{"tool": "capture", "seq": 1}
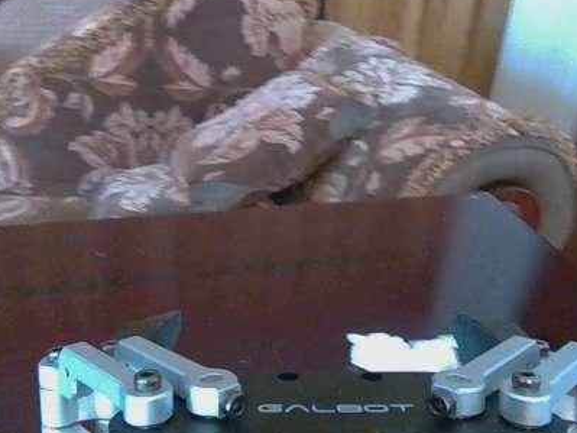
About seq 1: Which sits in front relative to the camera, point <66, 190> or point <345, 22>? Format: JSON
{"result": "point <66, 190>"}
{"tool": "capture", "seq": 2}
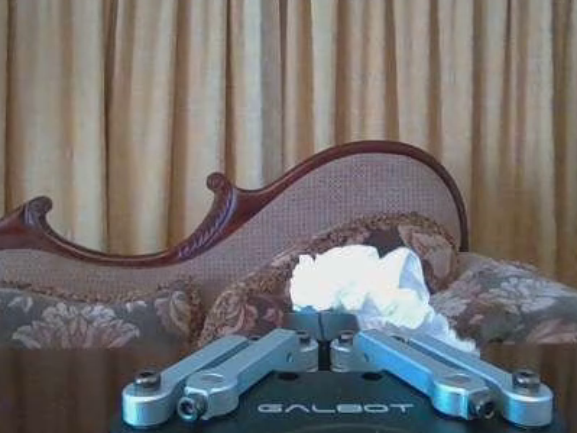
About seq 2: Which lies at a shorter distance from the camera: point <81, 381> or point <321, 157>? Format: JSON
{"result": "point <81, 381>"}
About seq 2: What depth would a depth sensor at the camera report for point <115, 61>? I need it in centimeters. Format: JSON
{"result_cm": 227}
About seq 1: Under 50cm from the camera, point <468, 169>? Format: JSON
{"result": false}
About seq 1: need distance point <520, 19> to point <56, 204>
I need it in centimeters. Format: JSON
{"result_cm": 154}
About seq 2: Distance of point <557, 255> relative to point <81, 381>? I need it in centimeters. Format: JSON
{"result_cm": 232}
